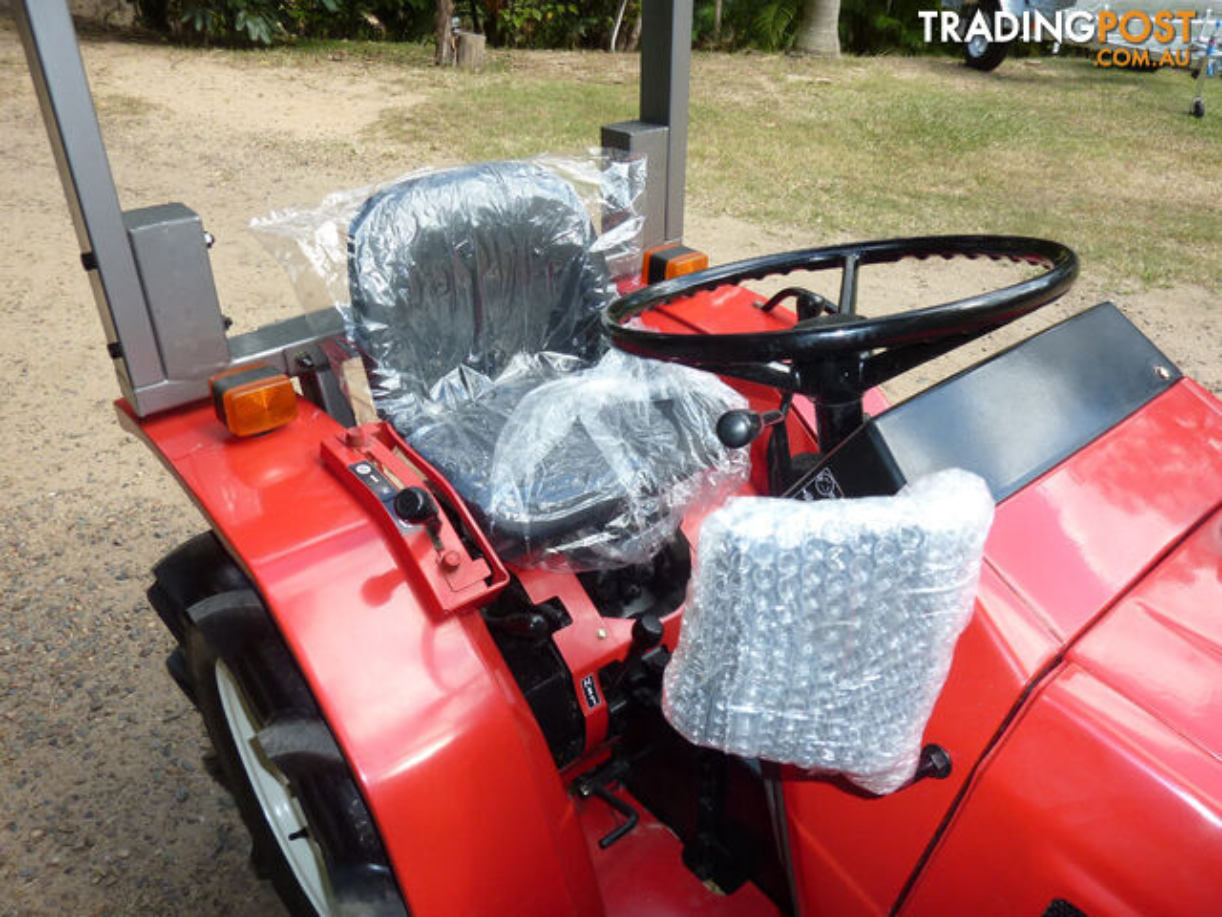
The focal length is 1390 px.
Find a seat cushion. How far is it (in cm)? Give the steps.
Position in the image: (585, 459)
Edges: (432, 463), (741, 451)
Apparent span = √((741 − 432)² + (463 − 451)²) = 309 px
Physical span ≈ 44.3 cm
Distance from the camera = focal length × physical span ÷ apparent span = 1390 × 44.3 ÷ 309 = 199.3 cm
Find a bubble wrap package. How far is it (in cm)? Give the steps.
Position in the image: (827, 627)
Edges: (694, 742), (988, 490)
Apparent span = √((988 − 694)² + (742 − 490)²) = 387 px
Physical span ≈ 38.2 cm
Distance from the camera = focal length × physical span ÷ apparent span = 1390 × 38.2 ÷ 387 = 137.2 cm
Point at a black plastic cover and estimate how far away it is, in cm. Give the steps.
Position in the image: (1007, 413)
Edges: (789, 493), (1159, 352)
Apparent span = √((1159 − 789)² + (493 − 352)²) = 396 px
Physical span ≈ 45.7 cm
Distance from the camera = focal length × physical span ÷ apparent span = 1390 × 45.7 ÷ 396 = 160.4 cm
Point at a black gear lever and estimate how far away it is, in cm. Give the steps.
Position in the image: (749, 434)
Edges: (739, 411), (793, 478)
Apparent span = √((793 − 739)² + (478 − 411)²) = 86 px
Physical span ≈ 9.4 cm
Distance from the camera = focal length × physical span ÷ apparent span = 1390 × 9.4 ÷ 86 = 151.9 cm
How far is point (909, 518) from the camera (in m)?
1.346
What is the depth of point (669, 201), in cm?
241.1
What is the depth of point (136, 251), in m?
1.782
